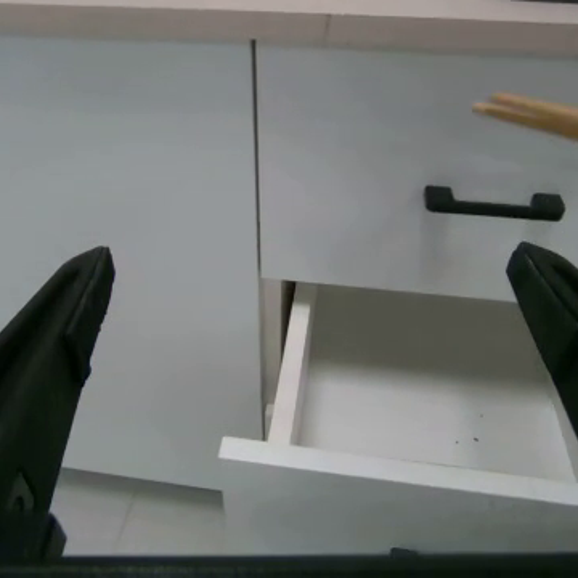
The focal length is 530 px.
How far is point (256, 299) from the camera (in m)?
0.516
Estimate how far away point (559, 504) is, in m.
0.352
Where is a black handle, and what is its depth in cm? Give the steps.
Location: (492, 204)
Endpoints: (423, 198), (564, 208)
Apparent span = sqrt((564 - 423)^2 + (208 - 198)^2) = 141 px
True span ≈ 10.5 cm
Depth = focal length * true span / apparent span = 530 * 10.5 / 141 = 39.5 cm
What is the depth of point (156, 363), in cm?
60.4
